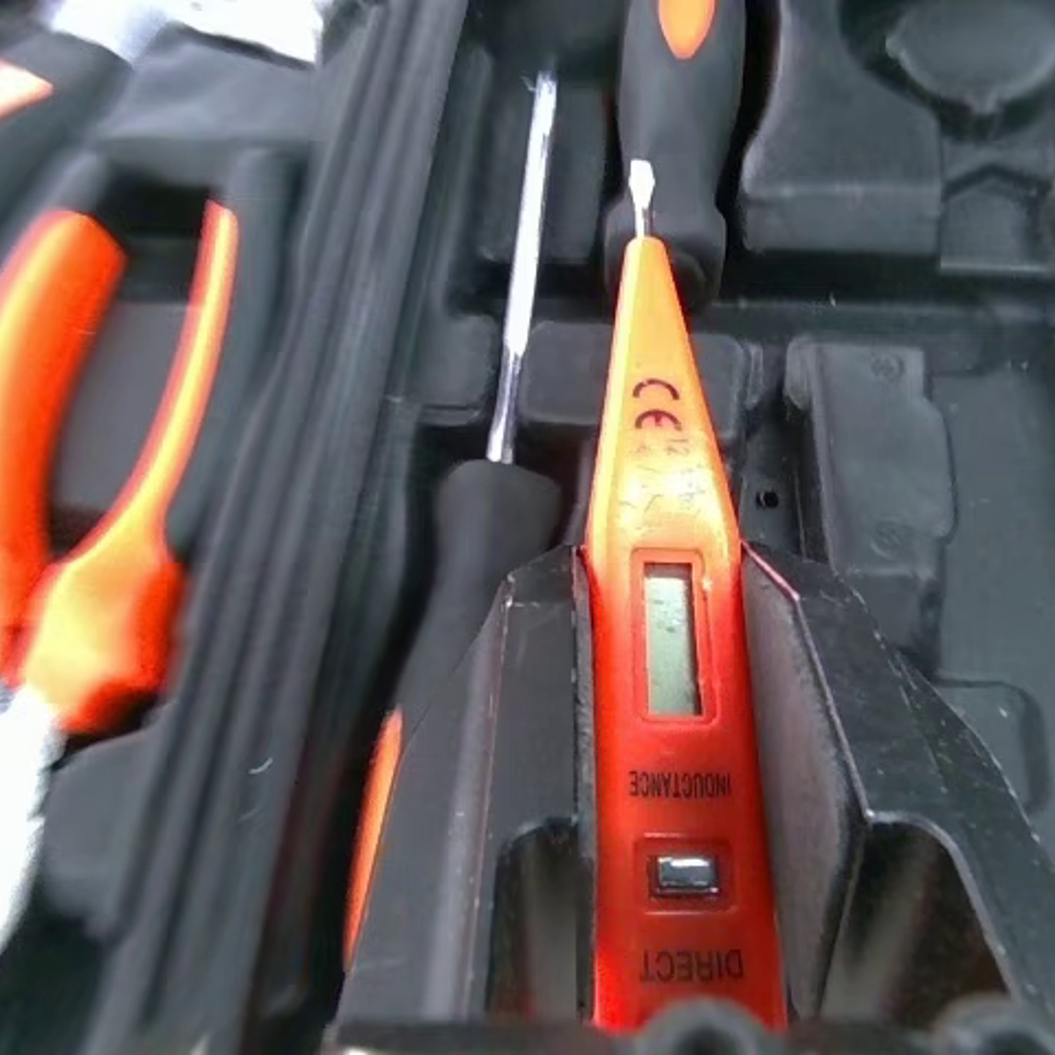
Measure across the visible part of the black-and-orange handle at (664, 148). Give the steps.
True size ≈ 1.9 cm
Opposite edges: (619, 144), (727, 154)
Apparent size = √((727 − 619)² + (154 − 144)²) = 108 px
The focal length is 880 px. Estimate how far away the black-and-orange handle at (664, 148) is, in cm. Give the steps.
Depth = focal length × true size / apparent size = 880 × 1.9 / 108 = 15.5 cm
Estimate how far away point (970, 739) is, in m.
0.07
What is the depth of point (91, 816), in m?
0.11
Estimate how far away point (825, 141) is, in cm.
15.2
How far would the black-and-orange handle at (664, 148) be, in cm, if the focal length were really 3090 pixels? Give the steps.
Depth = focal length × true size / apparent size = 3090 × 1.9 / 108 = 54.4 cm
